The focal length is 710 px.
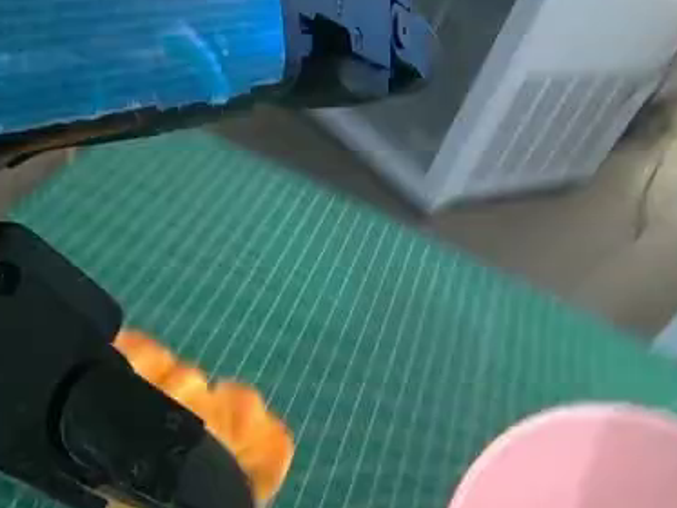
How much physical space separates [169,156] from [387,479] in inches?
9.00

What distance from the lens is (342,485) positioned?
1.017 feet

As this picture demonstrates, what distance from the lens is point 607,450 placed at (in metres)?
0.273

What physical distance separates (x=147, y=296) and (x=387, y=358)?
125 millimetres

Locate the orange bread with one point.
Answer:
(256, 438)

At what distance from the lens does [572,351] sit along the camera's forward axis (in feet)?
1.394

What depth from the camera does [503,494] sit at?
10.07 inches

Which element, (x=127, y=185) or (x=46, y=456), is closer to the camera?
(x=46, y=456)

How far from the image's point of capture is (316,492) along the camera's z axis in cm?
30.3

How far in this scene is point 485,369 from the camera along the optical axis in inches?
15.34

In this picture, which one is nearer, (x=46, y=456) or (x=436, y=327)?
(x=46, y=456)

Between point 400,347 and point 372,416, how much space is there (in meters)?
0.050

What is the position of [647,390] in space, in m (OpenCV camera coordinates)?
(0.175, 0.078, 0.421)

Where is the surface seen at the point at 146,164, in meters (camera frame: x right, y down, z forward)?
(-0.115, -0.054, 0.416)

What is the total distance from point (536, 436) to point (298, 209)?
223mm

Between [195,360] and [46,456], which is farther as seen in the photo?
[195,360]

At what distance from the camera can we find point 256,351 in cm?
34.6

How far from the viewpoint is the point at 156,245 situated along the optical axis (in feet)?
1.220
